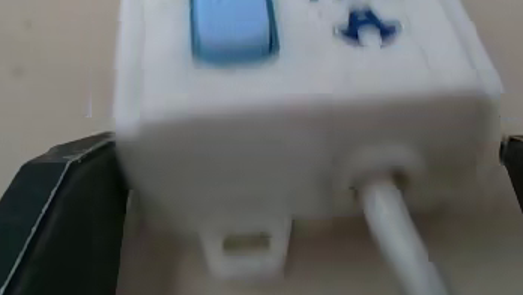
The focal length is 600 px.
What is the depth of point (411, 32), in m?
0.093
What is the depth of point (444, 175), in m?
0.093
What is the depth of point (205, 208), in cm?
9.3
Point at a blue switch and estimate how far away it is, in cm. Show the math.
Location: (230, 20)
Opposite edges: (189, 20), (273, 14)
Apparent size = sqrt((273 - 189)^2 + (20 - 14)^2) = 84 px
True size: about 1.3 cm
Distance from the camera = focal length * true size / apparent size = 600 * 1.3 / 84 = 9.3 cm
